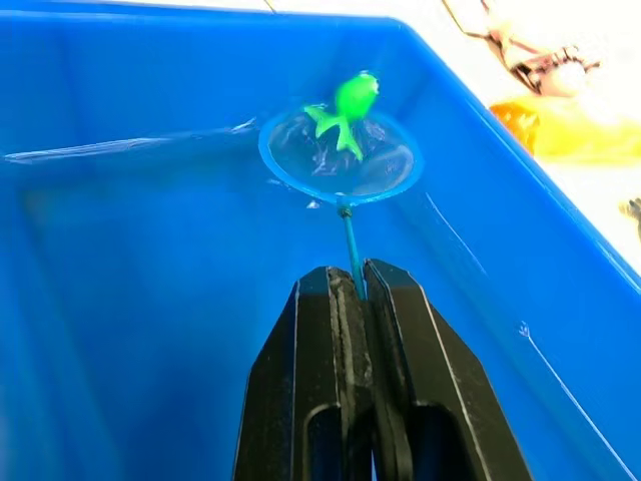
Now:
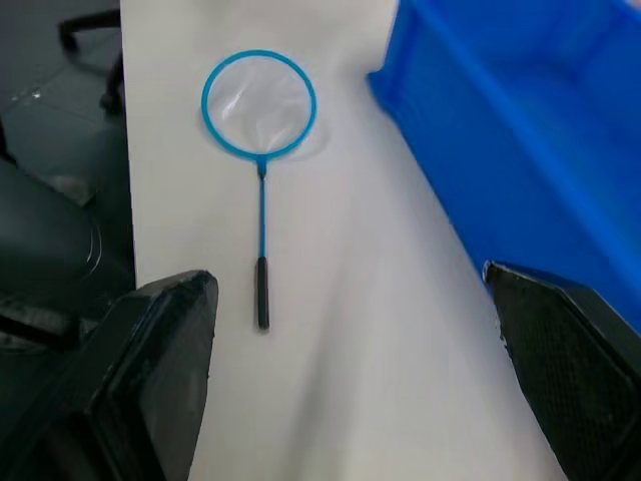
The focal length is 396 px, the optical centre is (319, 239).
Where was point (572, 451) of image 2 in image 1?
on the gripper
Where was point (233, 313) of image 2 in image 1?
out of view
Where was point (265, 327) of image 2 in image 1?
out of view
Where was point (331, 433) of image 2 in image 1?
out of view
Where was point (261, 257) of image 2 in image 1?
out of view
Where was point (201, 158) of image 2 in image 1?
out of view
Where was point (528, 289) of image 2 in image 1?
on the gripper
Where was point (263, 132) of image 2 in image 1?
out of view
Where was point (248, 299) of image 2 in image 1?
out of view
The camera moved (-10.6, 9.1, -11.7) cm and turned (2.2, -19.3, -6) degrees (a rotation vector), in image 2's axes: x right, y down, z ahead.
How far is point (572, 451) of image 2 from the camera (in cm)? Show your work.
Same point in image 1: it moves with the camera, so can't triangulate
Depth by eye ≈ 6.8 cm
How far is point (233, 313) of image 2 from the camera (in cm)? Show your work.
Same point in image 1: out of view, so can't triangulate
Depth by eye ≈ 18.7 cm
